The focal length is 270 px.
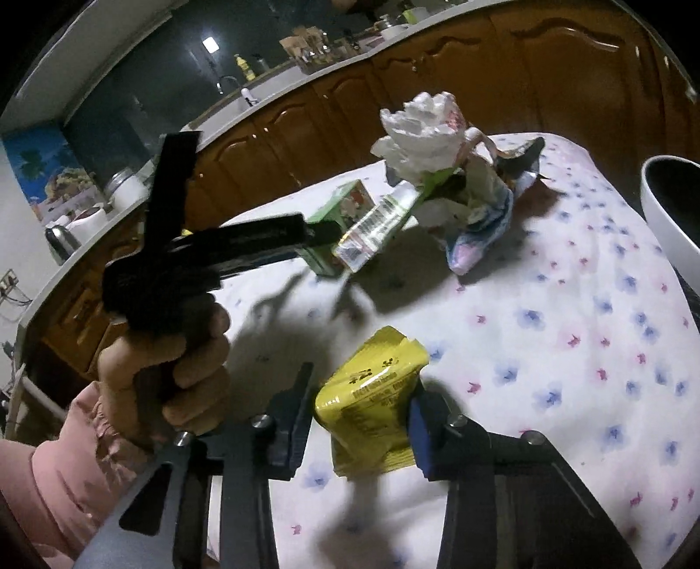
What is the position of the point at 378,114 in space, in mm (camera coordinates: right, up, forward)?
(127, 1020, 1208)

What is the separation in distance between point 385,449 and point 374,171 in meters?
0.361

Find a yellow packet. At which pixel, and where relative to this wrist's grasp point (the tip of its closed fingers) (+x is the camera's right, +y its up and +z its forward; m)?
(372, 398), offset (0.006, 0.000, -0.033)

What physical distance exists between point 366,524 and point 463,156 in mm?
202

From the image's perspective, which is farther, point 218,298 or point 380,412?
point 218,298

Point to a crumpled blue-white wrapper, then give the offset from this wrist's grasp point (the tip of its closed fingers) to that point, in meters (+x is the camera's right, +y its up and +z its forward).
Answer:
[481,232], offset (0.077, 0.079, 0.019)

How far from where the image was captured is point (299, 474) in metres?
0.125

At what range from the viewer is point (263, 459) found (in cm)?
6.5

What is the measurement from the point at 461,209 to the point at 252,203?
1.425m

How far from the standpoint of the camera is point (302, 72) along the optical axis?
1.261 meters

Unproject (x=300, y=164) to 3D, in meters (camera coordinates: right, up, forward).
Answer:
(-0.290, 0.728, 1.283)

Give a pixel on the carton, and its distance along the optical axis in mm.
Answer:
(341, 210), 224 mm

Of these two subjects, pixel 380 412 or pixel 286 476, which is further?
pixel 380 412

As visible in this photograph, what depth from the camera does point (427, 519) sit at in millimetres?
85

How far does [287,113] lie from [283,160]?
0.869 feet

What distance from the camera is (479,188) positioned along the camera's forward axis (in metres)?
0.144

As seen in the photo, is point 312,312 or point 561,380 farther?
point 312,312

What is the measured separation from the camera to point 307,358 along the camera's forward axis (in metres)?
0.182

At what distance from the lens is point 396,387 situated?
0.097 m

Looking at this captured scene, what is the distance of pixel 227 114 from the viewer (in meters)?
1.346
